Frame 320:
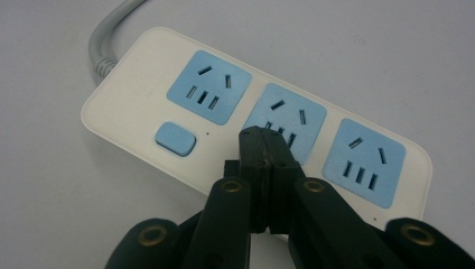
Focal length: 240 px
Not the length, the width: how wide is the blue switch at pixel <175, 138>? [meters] 0.012 metres
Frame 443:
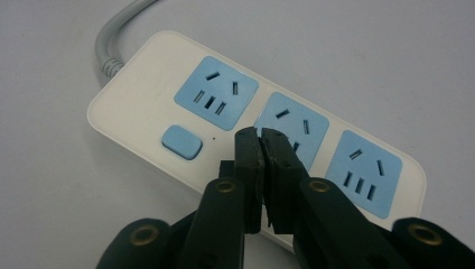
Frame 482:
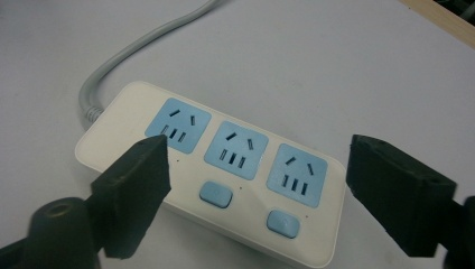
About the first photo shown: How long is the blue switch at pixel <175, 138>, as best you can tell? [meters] 0.019 metres
